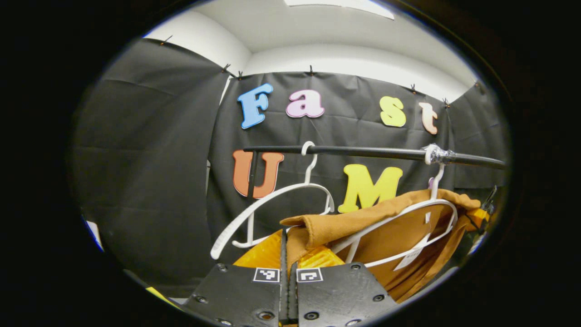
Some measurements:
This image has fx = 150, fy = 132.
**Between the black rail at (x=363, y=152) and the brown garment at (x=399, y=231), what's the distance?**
approx. 14.3 cm

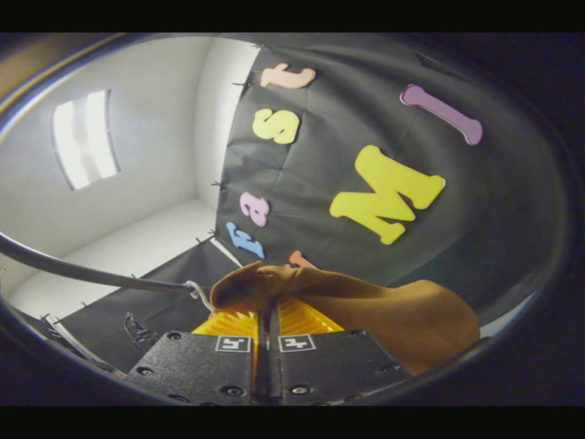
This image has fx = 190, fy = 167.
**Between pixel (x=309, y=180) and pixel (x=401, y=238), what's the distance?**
approx. 40.9 cm

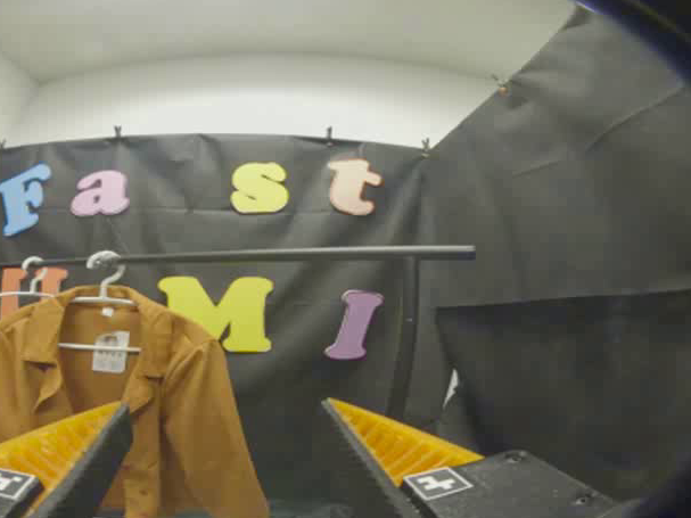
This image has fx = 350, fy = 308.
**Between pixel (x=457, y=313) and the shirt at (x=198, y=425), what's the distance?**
approx. 68.8 cm

